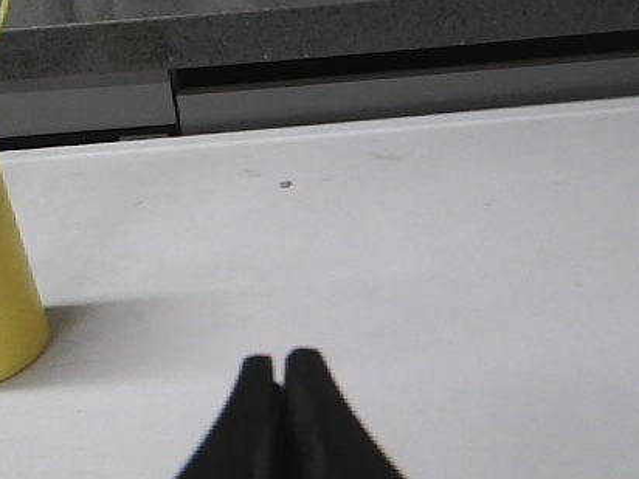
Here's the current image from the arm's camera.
For this image, determine the depth of pixel x=411, y=151. Roughly is fine. Tell me briefly.
Answer:
Its depth is about 55 cm.
Estimate depth: pixel x=529, y=127. Roughly is fine. Tell me briefly.
Answer:
56 cm.
Tell me the distance from the viewpoint to pixel x=76, y=33. Roughly is fine. Tell me briefly.
Answer:
54 cm or so.
Between pixel x=76, y=33 and pixel x=411, y=151, what's the distance? Roughly is fine. Tell me briefly.
Answer:
Around 26 cm.
Of pixel x=593, y=171 and pixel x=290, y=453, which has the smaller depth? Tell me briefly.
Answer:
Looks like pixel x=290, y=453.
